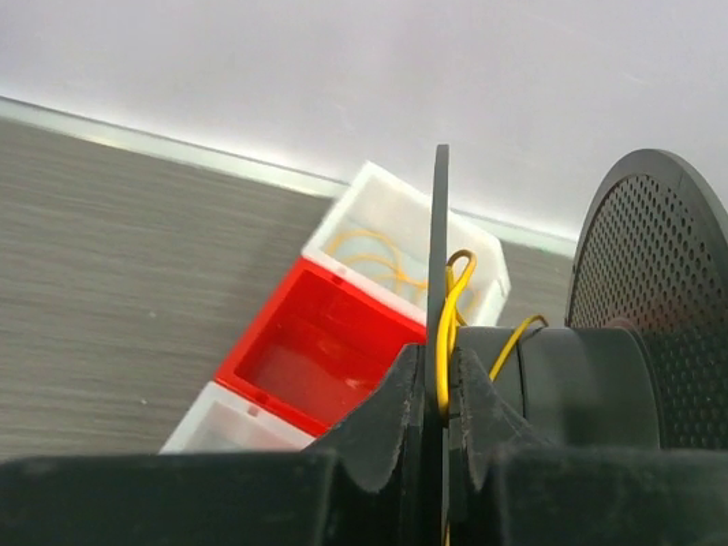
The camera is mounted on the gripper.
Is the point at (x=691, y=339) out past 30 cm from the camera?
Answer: No
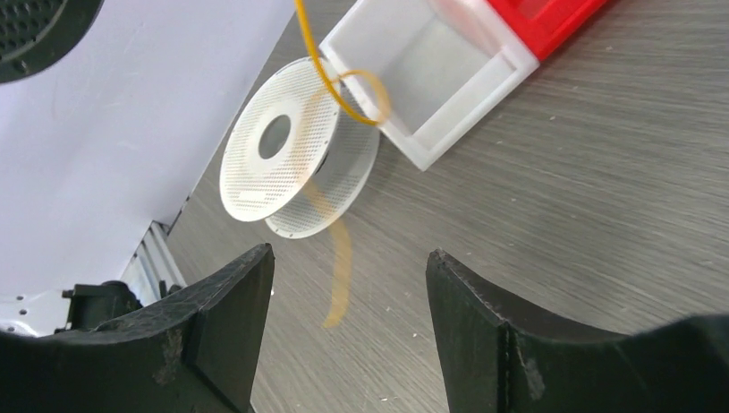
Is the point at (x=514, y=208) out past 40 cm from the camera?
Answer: No
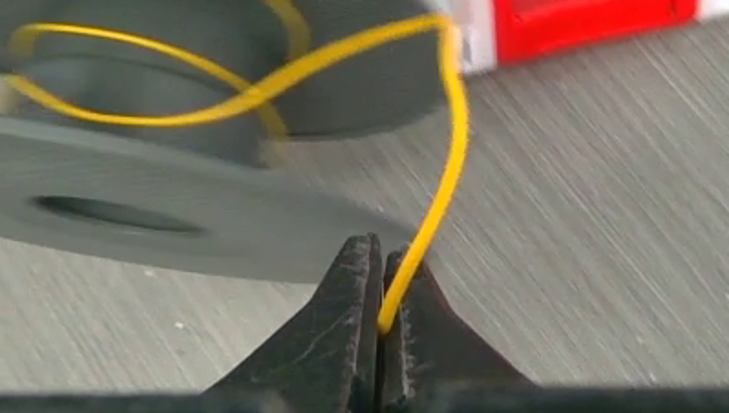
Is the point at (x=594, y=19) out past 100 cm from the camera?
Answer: No
